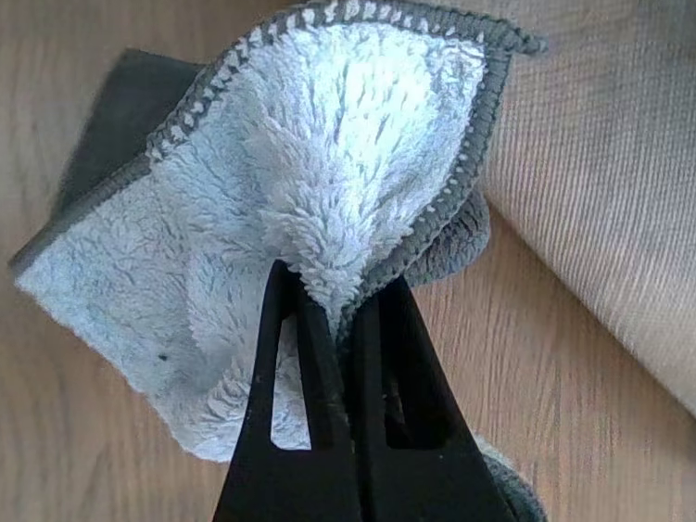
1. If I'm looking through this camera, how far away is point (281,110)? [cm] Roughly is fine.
about 10 cm
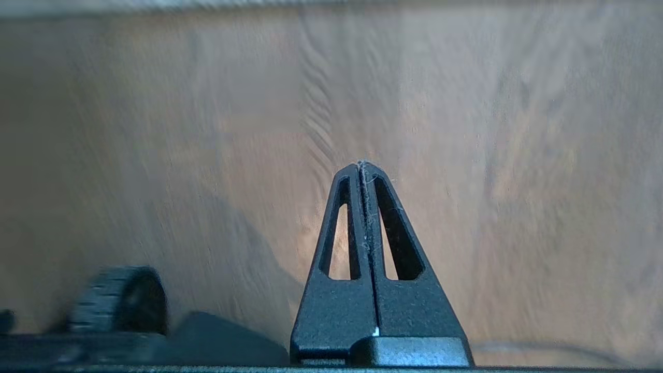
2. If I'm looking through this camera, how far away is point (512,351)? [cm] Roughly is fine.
about 58 cm
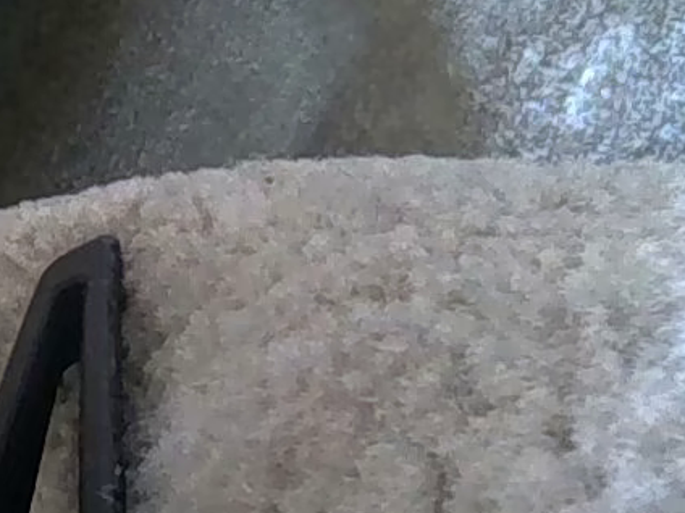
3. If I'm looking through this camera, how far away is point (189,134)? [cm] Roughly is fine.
about 40 cm
